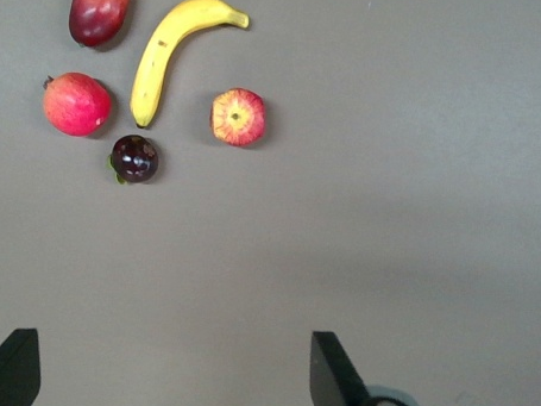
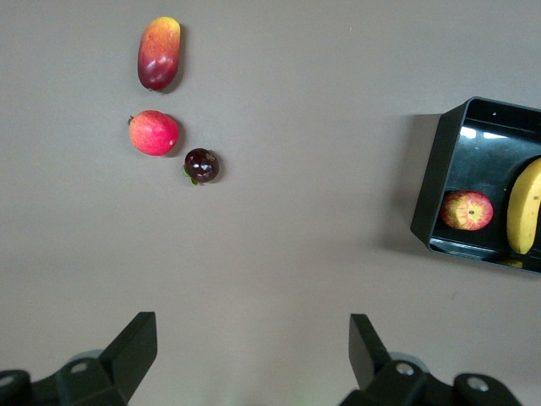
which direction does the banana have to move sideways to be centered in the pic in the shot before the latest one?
right
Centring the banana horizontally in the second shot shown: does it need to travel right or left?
left
